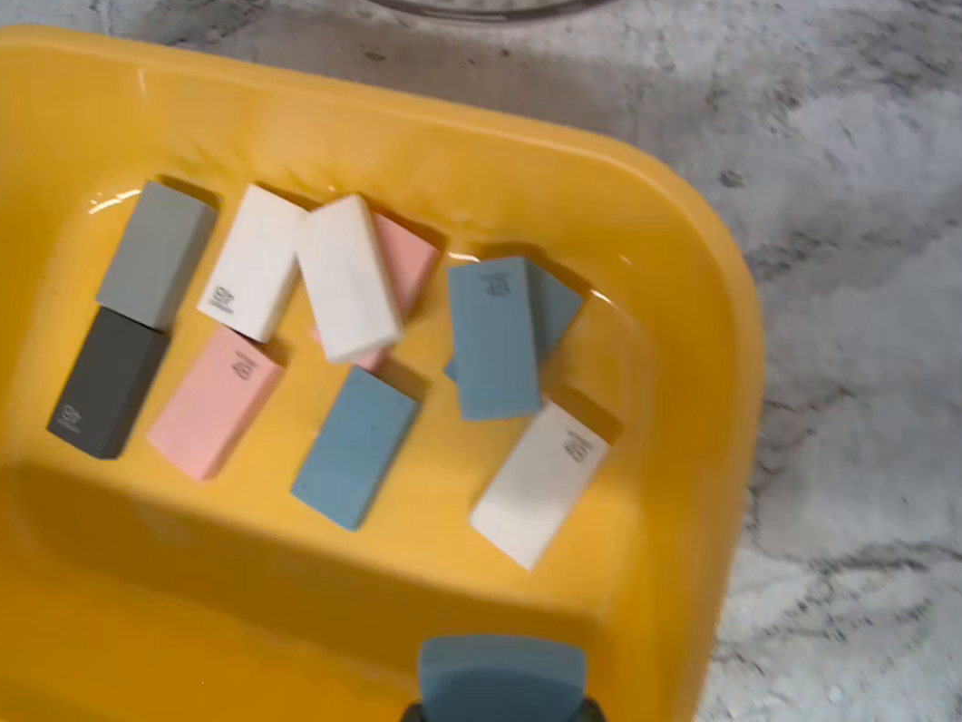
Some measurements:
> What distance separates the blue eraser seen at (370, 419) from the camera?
7.7 in
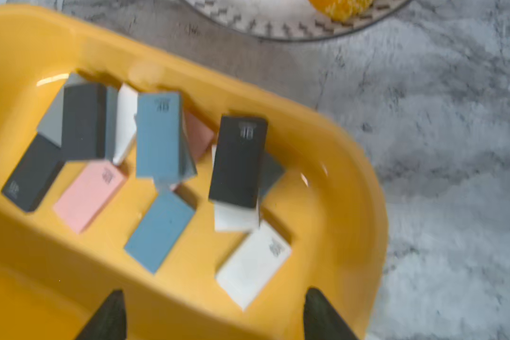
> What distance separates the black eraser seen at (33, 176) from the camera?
8.3 in
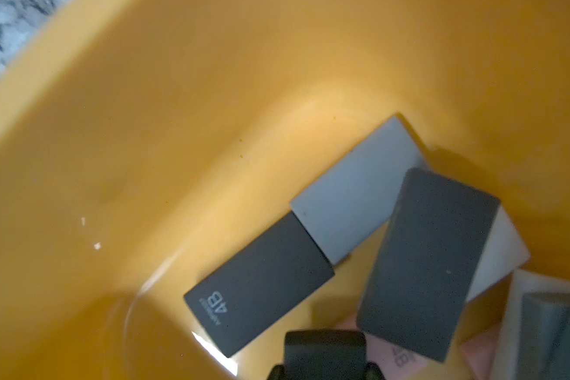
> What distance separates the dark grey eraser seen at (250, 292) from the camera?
3.8 in
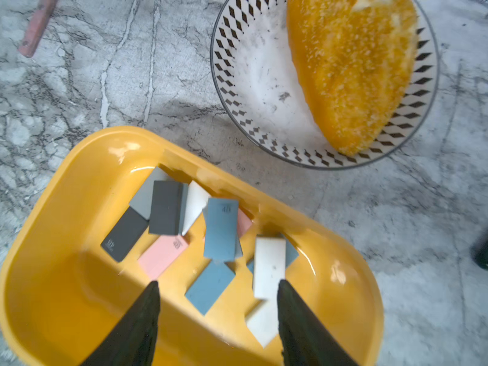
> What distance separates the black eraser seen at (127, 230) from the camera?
7.8 in
